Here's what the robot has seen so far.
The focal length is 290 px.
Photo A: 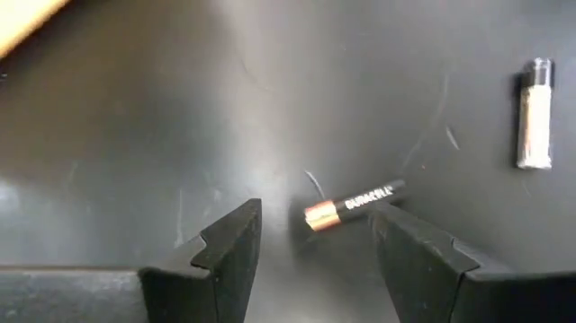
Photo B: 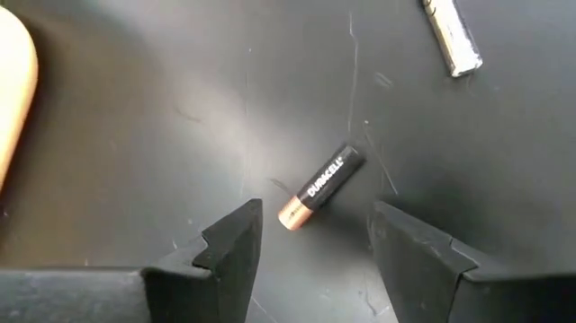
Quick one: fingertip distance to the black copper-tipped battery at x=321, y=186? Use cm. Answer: 2.7 centimeters
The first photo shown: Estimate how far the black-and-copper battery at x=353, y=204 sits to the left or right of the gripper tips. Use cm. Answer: right 1.9 centimeters
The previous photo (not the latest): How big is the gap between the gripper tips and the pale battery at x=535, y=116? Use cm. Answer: 10.7 centimeters
